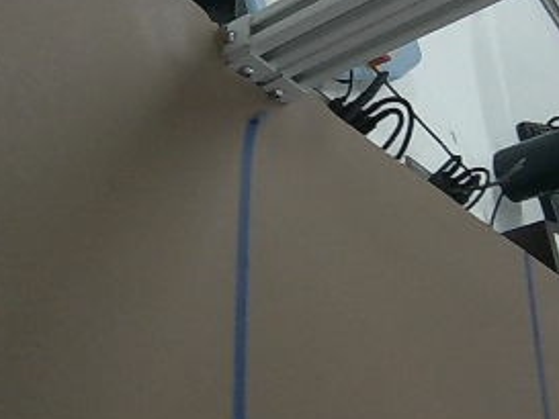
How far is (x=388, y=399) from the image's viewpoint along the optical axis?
670 millimetres

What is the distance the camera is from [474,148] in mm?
1168

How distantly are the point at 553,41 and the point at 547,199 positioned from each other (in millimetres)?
408

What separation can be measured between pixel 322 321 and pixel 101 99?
0.214 meters

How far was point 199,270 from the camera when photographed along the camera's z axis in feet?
1.826

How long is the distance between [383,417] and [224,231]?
0.181m

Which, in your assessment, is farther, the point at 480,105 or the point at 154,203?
the point at 480,105

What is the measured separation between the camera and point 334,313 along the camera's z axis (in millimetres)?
650

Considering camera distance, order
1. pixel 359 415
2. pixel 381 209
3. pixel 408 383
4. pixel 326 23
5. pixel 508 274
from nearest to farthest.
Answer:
pixel 326 23
pixel 359 415
pixel 408 383
pixel 381 209
pixel 508 274

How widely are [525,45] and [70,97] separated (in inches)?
41.73

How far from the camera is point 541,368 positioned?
88.0 centimetres

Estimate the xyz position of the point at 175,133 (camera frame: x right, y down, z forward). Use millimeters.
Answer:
(-63, -46, 574)

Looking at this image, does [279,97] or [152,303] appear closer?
[152,303]

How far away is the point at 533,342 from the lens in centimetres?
88.5

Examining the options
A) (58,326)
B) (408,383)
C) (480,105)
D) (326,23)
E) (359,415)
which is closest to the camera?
(58,326)

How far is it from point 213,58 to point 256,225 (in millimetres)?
116

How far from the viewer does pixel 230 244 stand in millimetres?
585

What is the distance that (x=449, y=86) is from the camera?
116.9cm

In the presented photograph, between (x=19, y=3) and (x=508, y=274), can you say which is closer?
(x=19, y=3)

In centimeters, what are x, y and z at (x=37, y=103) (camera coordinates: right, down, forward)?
(-12.7, -5.6, 49.5)

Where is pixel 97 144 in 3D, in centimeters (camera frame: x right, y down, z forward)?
(-10.0, -3.6, 52.0)

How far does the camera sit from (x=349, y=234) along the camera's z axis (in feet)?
2.279

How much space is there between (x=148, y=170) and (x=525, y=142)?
772mm
